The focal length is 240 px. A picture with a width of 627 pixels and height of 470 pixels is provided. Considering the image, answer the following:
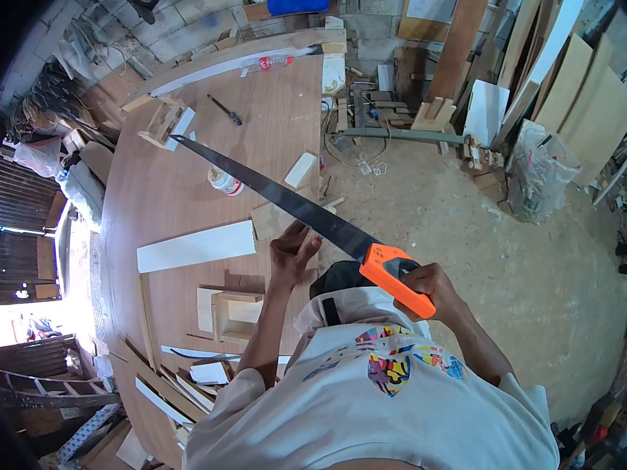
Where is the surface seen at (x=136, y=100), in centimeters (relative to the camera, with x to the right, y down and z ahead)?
(-108.6, -80.9, 98.3)

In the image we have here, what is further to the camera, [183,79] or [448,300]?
[183,79]

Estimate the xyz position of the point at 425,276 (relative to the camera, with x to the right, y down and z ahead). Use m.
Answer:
(0.157, 0.059, 0.311)

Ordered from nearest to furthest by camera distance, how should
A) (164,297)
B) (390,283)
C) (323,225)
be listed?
(390,283) → (323,225) → (164,297)

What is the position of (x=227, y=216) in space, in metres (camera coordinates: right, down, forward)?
(-0.302, -0.064, 0.809)

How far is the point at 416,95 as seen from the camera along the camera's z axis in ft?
4.65

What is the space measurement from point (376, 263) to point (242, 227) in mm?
583

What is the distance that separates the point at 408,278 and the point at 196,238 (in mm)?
759

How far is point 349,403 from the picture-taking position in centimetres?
20.1

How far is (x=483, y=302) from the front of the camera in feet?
4.34

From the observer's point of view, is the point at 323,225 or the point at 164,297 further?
the point at 164,297

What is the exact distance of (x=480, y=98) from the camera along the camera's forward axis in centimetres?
112.8

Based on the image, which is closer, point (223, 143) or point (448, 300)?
point (448, 300)

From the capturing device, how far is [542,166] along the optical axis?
83.2 cm

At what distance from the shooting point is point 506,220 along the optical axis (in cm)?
135.0

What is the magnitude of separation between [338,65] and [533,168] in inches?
45.96

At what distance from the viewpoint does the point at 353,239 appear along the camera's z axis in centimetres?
34.1

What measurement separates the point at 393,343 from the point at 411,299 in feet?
0.28

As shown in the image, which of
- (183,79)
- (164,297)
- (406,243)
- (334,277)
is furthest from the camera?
(406,243)

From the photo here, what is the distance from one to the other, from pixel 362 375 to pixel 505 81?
6.189 ft

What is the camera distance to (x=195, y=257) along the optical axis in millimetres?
814

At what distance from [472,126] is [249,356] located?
1862mm

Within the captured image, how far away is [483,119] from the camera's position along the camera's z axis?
1.23m
